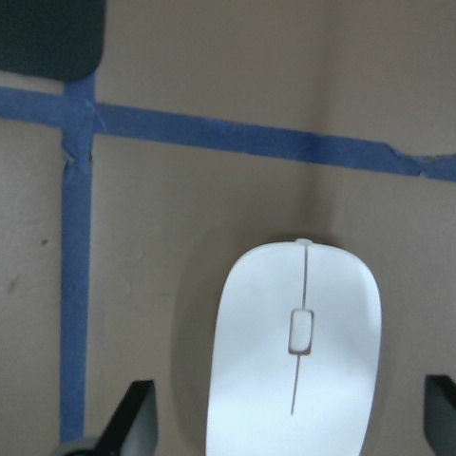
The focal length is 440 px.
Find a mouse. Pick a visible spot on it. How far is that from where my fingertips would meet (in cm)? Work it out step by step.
Where the fingertips would meet: pixel (287, 387), depth ≈ 16.0 cm
Mouse: pixel (297, 330), depth ≈ 14.6 cm
Forward = object depth - fingertip depth = 14.6 - 16.0 = -1.4 cm
Right of the fingertips ≈ 0.3 cm
Down from the fingertips ≈ -2.4 cm
Total distance = sqrt(forward^2 + right^2 + down^2) = sqrt((-1.4)^2 + 0.3^2 + (-2.4)^2) = 2.8 cm
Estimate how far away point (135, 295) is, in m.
0.164
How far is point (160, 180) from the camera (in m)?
0.150
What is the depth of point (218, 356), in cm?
14.8
